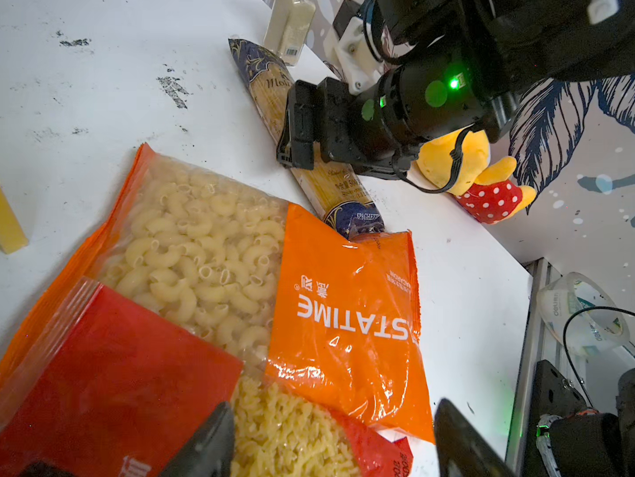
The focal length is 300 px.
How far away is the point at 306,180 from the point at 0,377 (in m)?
0.241

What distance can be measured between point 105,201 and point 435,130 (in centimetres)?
25.2

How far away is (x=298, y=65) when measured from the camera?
47.5 centimetres

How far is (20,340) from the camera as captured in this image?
6.40 inches

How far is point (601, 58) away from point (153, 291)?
26.2 cm

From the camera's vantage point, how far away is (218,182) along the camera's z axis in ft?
0.816

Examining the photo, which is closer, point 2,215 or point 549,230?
point 2,215

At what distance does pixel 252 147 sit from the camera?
0.340m

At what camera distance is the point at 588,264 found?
0.471 meters

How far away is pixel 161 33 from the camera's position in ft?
1.220

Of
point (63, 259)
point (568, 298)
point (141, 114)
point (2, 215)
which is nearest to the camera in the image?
point (2, 215)

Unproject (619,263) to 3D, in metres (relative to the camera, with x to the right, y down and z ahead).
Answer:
(0.479, 0.036, 0.445)

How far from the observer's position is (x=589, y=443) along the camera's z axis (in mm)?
245

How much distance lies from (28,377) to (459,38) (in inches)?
11.15

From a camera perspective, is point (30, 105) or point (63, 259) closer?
point (63, 259)

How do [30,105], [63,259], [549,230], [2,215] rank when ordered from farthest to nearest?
[549,230] → [30,105] → [63,259] → [2,215]

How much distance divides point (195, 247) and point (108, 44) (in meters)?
0.265

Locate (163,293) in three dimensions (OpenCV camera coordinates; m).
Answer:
(-0.093, 0.031, 0.186)

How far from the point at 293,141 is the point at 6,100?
225 mm

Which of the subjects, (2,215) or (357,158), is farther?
(357,158)

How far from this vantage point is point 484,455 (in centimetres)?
6.7

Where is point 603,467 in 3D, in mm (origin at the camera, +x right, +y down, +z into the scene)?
(238, 178, 232)

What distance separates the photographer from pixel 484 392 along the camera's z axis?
30.0 centimetres
